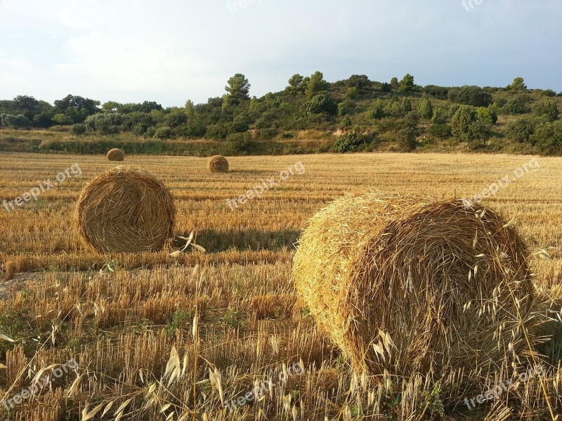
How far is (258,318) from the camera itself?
480 centimetres

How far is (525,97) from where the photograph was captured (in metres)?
74.8

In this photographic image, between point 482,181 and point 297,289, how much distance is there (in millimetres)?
18993

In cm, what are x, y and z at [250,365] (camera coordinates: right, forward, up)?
(-26, 362, -131)

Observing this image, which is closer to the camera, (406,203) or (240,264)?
(406,203)

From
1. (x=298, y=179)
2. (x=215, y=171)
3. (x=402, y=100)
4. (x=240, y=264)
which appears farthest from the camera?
(x=402, y=100)

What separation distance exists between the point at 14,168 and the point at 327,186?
50.0 ft

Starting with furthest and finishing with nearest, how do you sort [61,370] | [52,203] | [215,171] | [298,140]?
[298,140], [215,171], [52,203], [61,370]

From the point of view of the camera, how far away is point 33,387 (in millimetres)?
3053

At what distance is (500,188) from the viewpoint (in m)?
18.3

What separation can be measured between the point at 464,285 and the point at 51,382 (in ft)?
11.2

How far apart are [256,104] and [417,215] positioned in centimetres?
7112

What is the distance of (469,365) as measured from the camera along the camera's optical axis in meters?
3.60

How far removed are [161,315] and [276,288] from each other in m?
1.58

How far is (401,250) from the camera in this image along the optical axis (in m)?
3.57

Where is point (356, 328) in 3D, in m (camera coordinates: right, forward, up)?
(0.62, 3.56, -0.97)

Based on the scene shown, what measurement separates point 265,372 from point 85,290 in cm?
303

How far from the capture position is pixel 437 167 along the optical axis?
92.6 ft

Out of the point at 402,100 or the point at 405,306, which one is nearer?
the point at 405,306

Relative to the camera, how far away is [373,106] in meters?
69.9

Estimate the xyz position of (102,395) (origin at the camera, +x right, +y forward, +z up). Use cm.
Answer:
(-128, 309, -133)

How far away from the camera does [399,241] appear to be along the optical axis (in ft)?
11.8

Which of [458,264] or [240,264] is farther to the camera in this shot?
[240,264]
